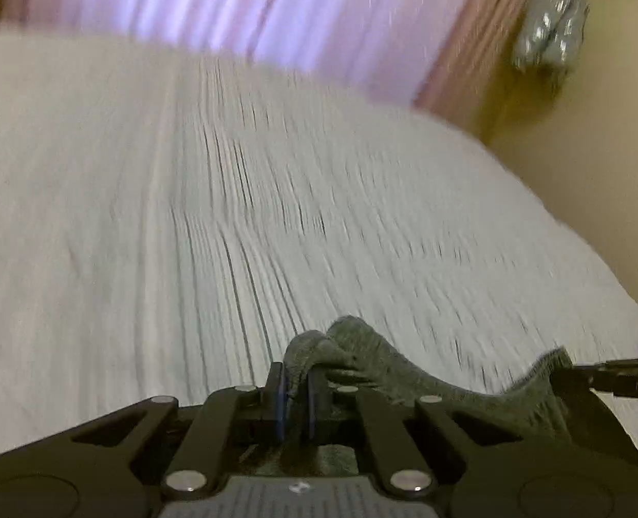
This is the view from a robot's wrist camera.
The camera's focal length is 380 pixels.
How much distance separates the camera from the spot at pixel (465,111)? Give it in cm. 173.7 cm.
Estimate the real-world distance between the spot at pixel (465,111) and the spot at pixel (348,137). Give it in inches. 55.0 in.
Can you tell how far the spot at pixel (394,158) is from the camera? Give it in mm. 660 mm.
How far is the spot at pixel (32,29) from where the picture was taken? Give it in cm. 92.1 cm.
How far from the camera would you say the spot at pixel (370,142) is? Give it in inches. 26.9 in.
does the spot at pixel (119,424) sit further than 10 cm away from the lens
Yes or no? No.
